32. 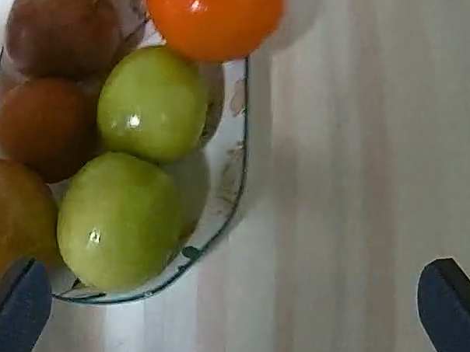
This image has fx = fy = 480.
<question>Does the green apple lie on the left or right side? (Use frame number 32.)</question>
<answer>Left</answer>
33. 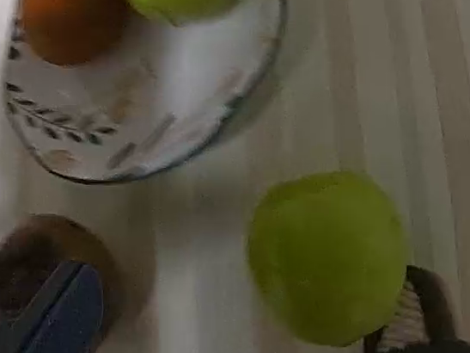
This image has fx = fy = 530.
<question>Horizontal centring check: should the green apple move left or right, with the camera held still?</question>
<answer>Left</answer>
